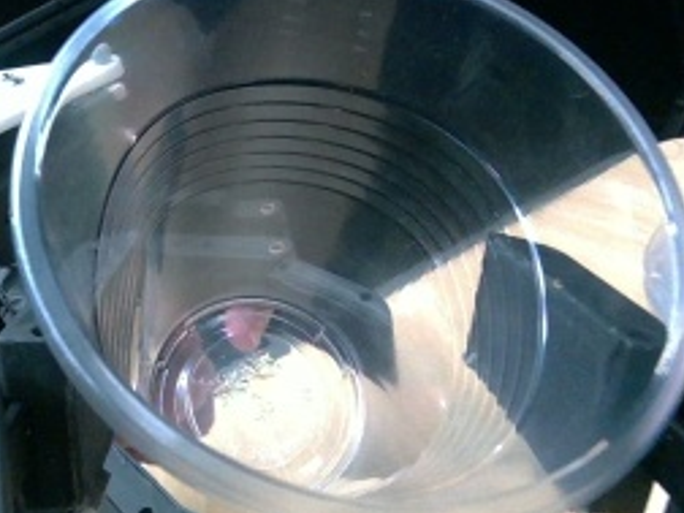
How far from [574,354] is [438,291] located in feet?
0.206

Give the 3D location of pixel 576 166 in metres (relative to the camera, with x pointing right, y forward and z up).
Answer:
(0.042, 0.116, 0.017)

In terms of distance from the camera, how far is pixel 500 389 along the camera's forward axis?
0.119 metres

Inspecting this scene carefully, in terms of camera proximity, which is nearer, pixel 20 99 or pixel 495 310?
pixel 495 310

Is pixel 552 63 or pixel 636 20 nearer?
pixel 552 63

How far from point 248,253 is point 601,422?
109mm

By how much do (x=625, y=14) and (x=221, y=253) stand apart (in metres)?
1.328

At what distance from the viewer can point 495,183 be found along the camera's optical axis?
5.53 inches

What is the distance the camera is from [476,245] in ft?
0.475

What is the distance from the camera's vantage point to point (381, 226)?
169 millimetres

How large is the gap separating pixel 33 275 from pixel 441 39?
101 millimetres

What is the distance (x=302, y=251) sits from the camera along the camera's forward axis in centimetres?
17.4

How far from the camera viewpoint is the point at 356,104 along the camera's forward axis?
155 millimetres

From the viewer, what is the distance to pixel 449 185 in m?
0.153

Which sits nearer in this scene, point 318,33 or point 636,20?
point 318,33

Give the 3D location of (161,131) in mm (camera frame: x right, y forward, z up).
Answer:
(-40, 126, 28)

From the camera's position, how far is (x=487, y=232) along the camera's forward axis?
0.464 feet

